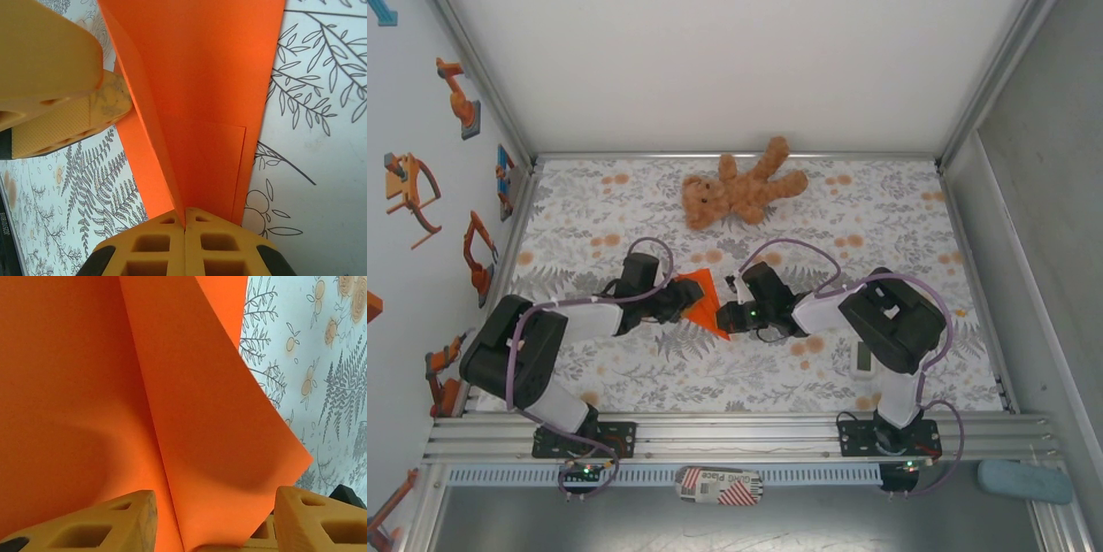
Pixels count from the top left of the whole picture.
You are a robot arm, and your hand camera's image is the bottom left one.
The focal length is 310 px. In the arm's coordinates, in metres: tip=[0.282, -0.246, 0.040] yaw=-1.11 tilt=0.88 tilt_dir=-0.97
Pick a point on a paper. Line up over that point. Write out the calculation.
Paper: pixel (78, 355)
Going straight down, the gripper lands at: (178, 482)
Error right in the picture ≈ -0.021 m
Error up in the picture ≈ 0.045 m
Picture right, in the arm's axes = (cos(yaw), sin(yaw)) = (cos(-1.11), sin(-1.11)) = (0.445, -0.896)
Picture up, in the arm's axes = (-sin(yaw), cos(yaw)) = (0.896, 0.445)
Move = error right × picture right + error up × picture up = -0.021 × (0.445, -0.896) + 0.045 × (0.896, 0.445) = (0.031, 0.039) m
Goal = tip + move = (0.282, -0.246) + (0.031, 0.039) = (0.313, -0.207) m
Length of the move = √(0.031² + 0.039²) = 0.050 m
Already lined up (within 0.02 m)? 0.050 ≥ 0.02, so no
